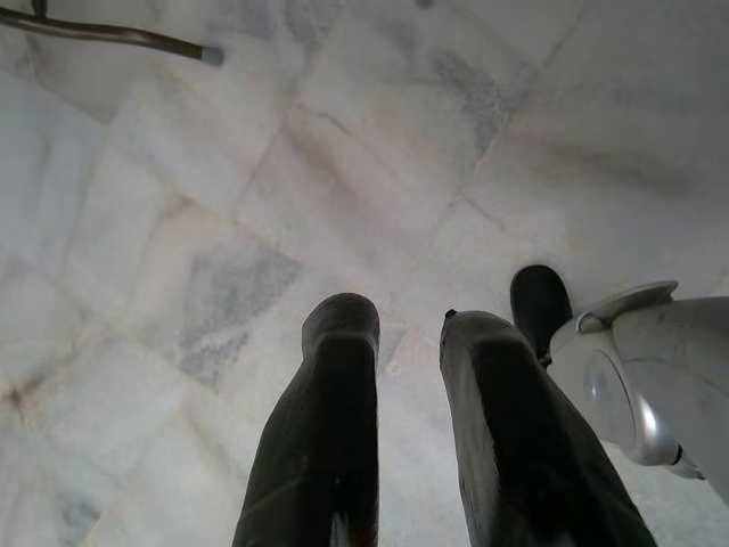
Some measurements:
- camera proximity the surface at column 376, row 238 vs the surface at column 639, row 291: the surface at column 639, row 291
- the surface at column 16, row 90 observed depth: 0.86 meters
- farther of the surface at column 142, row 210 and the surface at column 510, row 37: the surface at column 142, row 210
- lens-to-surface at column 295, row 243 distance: 0.70 meters
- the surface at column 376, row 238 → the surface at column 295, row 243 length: 0.12 meters
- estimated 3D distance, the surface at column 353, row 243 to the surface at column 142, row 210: 0.37 meters
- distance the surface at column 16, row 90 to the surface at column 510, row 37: 0.88 meters
